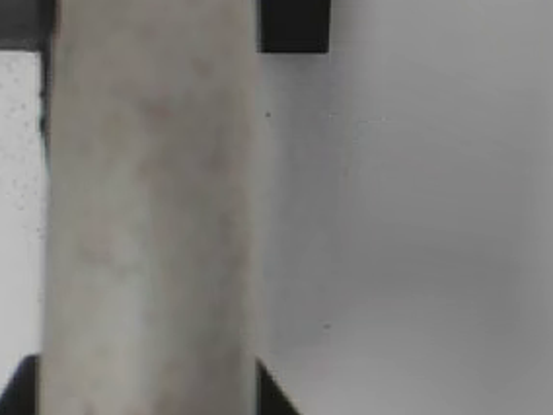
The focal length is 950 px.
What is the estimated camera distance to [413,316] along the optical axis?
23.1cm

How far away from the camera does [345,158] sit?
21.7 cm

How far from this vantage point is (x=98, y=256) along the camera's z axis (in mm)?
68

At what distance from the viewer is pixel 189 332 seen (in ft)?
0.23

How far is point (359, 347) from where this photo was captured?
0.762 feet

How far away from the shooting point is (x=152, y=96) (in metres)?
0.07

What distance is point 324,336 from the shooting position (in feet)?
0.76

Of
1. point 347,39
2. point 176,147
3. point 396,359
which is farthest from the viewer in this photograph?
point 396,359

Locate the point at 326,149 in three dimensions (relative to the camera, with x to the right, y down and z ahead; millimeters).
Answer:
(11, -13, 216)

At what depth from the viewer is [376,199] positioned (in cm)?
22.1

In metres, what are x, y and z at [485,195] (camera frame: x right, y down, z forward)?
(0.046, -0.002, 0.224)

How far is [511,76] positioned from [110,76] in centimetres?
16.3

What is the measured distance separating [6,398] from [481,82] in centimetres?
14.3

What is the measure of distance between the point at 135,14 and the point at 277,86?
5.71 inches

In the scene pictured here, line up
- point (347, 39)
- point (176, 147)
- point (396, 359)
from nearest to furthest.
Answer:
point (176, 147) → point (347, 39) → point (396, 359)

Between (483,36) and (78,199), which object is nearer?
(78,199)

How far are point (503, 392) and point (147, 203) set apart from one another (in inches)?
7.52

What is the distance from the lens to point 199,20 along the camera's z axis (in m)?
0.07

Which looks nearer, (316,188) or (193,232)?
(193,232)

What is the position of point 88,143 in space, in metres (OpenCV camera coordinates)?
(-0.013, -0.005, 0.068)

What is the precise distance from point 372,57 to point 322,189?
0.03m

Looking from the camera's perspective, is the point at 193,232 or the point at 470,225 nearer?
the point at 193,232
